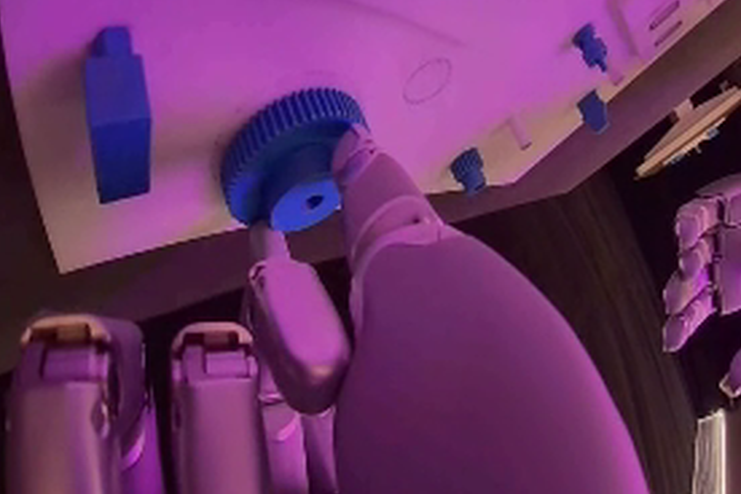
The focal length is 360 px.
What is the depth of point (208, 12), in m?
0.07
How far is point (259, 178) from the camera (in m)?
0.12
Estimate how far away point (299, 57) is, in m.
0.10
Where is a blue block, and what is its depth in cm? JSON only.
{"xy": [119, 116], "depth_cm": 5.5}
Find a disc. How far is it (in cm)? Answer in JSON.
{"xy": [291, 159], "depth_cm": 11.8}
